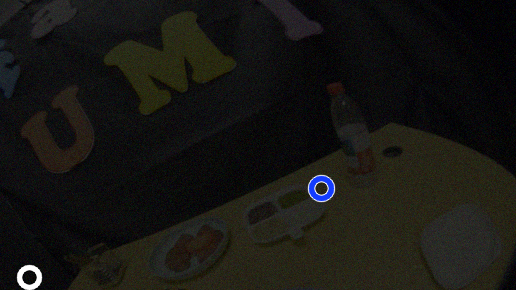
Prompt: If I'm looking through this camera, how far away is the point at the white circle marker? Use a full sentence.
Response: Relative to the camera, the point at the white circle marker sits at a depth of 14.9 inches.

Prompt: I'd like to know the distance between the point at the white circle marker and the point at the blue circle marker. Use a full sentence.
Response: Measured point to point, the point at the white circle marker and the point at the blue circle marker are 42.7 inches apart.

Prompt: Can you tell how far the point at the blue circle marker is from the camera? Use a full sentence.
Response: The point at the blue circle marker has a depth from the camera of 21.7 inches.

